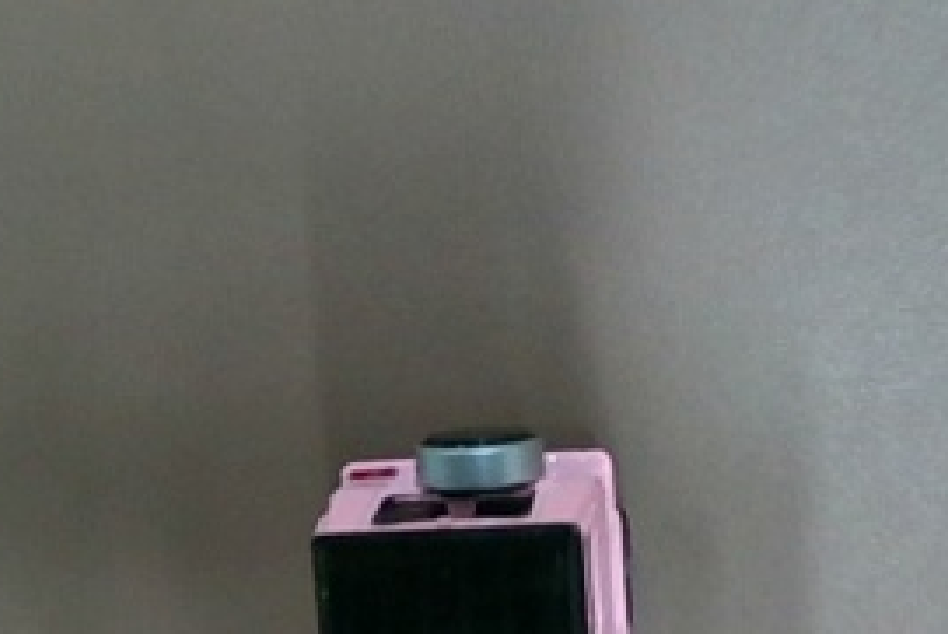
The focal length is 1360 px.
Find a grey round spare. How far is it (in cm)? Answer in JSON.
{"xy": [477, 453], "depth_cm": 22.1}
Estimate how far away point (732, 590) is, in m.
0.268
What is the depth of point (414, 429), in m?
0.264
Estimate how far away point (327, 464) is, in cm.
26.5
